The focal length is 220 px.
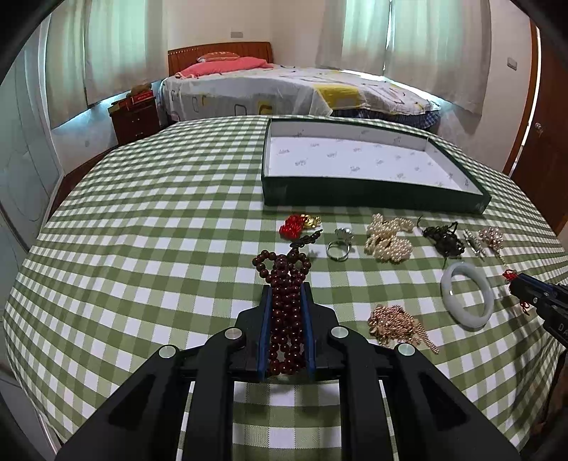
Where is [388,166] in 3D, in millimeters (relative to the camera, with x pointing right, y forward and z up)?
(158, 300, 110)

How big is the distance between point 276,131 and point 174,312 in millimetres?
330

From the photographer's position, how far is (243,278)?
162 millimetres

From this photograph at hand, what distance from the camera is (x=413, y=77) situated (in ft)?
3.778

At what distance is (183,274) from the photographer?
16.2 cm

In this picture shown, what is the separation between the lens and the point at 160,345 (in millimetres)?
119

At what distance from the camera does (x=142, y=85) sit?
1308mm

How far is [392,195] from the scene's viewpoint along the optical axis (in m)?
0.214

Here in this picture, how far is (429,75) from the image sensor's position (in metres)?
1.034

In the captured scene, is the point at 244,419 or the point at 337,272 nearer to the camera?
the point at 244,419

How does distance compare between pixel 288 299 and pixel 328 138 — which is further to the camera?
pixel 328 138

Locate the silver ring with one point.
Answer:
(339,248)

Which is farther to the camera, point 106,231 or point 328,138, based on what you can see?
point 328,138

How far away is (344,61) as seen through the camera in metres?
1.483

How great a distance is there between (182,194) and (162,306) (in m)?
0.147

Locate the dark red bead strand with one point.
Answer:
[286,319]

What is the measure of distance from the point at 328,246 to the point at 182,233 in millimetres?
137

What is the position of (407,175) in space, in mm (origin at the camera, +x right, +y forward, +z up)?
(183, 287, 96)

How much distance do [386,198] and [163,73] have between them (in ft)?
7.984
